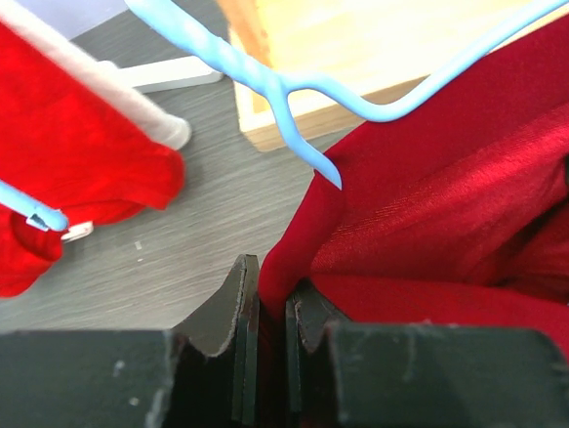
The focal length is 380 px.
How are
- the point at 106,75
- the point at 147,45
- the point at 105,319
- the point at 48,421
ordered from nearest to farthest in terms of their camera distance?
the point at 48,421, the point at 106,75, the point at 105,319, the point at 147,45

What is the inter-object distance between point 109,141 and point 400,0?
0.33 m

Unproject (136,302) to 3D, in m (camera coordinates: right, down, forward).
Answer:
(-0.166, 0.099, 0.422)

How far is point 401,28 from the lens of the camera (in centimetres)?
40.2

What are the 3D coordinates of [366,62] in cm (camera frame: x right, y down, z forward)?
(8.6, -15.9, 40.5)

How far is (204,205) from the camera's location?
1.400ft

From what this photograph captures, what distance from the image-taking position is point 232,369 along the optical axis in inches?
2.52

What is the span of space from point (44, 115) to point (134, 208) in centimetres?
13.1

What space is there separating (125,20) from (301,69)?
12.18 inches

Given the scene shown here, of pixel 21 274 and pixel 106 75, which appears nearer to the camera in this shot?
pixel 106 75

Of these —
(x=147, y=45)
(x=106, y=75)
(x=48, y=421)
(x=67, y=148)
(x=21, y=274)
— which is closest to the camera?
(x=48, y=421)

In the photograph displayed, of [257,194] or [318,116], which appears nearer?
[318,116]

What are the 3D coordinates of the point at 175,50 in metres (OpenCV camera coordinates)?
(-0.146, -0.217, 0.510)

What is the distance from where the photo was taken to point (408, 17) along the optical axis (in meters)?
0.40

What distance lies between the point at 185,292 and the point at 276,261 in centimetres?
32.1

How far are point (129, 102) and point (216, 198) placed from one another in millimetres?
131

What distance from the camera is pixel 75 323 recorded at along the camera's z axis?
0.44 m

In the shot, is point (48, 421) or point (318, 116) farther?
point (318, 116)

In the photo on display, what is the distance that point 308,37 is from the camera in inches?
17.20

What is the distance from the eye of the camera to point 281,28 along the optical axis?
45.2 centimetres

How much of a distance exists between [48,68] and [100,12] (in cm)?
37.9

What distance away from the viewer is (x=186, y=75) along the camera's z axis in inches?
18.22

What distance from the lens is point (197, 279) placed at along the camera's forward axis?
15.92 inches
